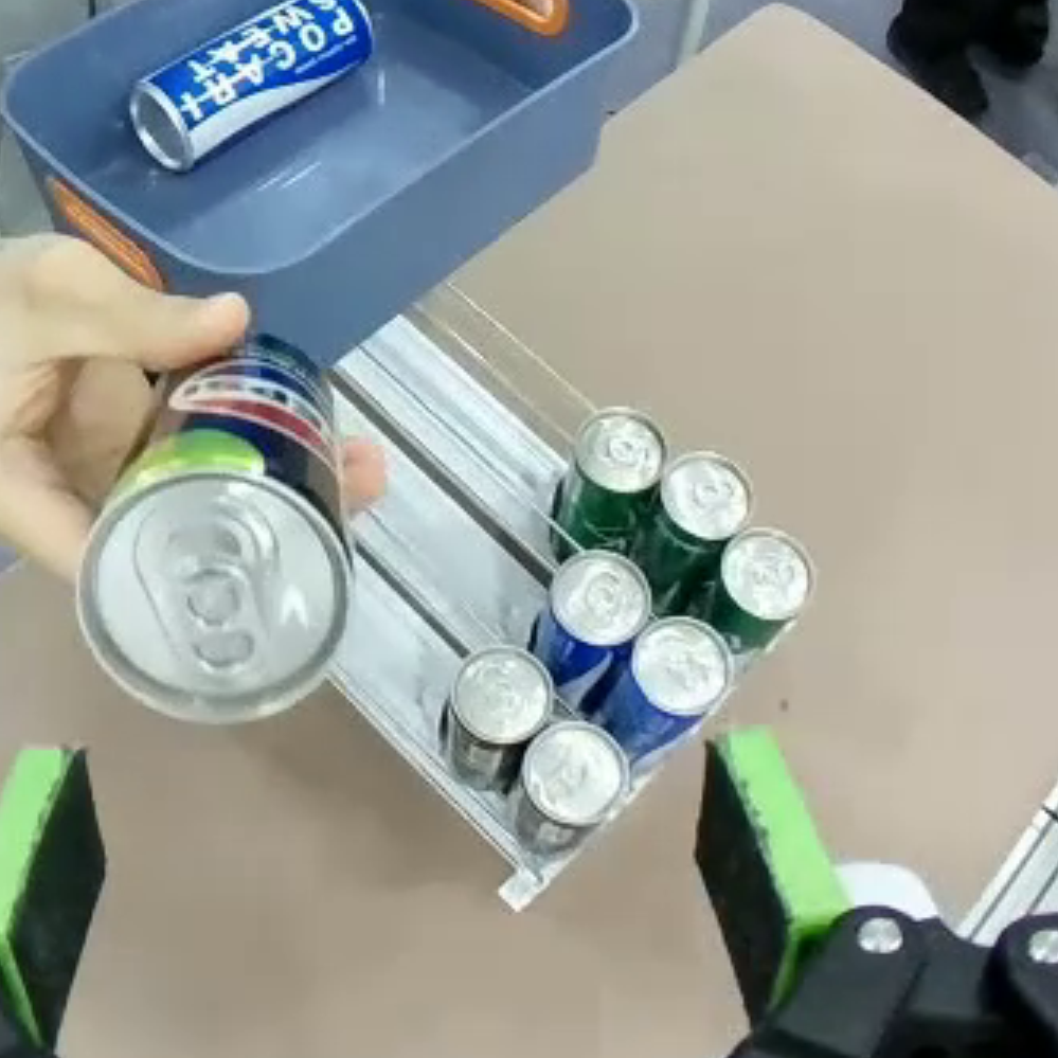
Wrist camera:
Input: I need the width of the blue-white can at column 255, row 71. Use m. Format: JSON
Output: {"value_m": 0.049}
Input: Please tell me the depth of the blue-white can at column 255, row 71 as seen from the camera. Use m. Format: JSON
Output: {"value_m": 0.567}
